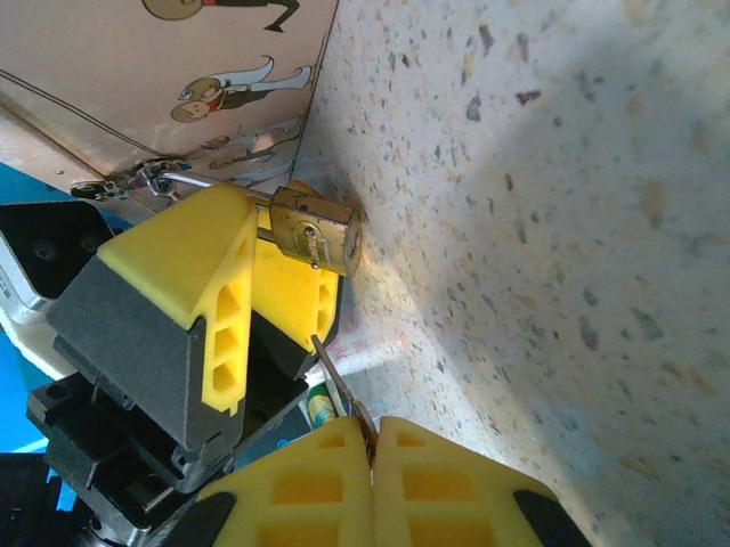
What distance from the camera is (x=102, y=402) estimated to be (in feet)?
0.452

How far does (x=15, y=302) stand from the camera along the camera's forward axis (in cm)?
17.1

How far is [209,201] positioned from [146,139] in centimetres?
2.7

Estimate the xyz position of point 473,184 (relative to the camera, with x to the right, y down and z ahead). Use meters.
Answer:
(0.017, -0.015, 0.069)

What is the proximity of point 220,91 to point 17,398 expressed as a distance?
73.8 cm

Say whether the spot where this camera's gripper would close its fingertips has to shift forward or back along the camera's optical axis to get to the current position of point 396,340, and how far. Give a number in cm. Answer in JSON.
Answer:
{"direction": "forward", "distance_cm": 5.7}

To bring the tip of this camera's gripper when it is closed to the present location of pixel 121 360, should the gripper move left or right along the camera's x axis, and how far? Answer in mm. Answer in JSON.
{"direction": "left", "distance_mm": 67}

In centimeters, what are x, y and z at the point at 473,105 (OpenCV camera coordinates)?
(1.5, -2.4, 6.2)

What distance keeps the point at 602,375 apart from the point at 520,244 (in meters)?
0.020

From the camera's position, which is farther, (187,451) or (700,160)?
(187,451)

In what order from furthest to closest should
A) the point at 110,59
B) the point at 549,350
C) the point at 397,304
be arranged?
1. the point at 397,304
2. the point at 110,59
3. the point at 549,350

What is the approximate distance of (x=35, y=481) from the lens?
17.8cm

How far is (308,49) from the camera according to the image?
11.2cm

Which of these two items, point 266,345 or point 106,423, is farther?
point 266,345

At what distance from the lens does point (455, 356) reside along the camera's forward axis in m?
0.102

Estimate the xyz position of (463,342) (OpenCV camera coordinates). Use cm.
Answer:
(2.1, 1.4, 9.5)

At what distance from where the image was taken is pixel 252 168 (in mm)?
185

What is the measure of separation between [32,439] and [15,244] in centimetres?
62.7

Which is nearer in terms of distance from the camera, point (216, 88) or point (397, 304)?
point (216, 88)

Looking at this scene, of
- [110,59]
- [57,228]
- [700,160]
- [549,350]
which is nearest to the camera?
[700,160]

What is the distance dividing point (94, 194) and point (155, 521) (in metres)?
0.103

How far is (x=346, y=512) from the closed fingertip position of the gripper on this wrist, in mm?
35

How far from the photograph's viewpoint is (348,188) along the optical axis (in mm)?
142

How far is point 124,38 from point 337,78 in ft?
0.163

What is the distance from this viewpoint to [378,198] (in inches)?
4.62

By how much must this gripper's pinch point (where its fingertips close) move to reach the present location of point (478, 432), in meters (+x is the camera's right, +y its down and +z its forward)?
(0.025, 0.002, 0.013)

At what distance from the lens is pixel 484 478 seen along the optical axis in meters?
0.067
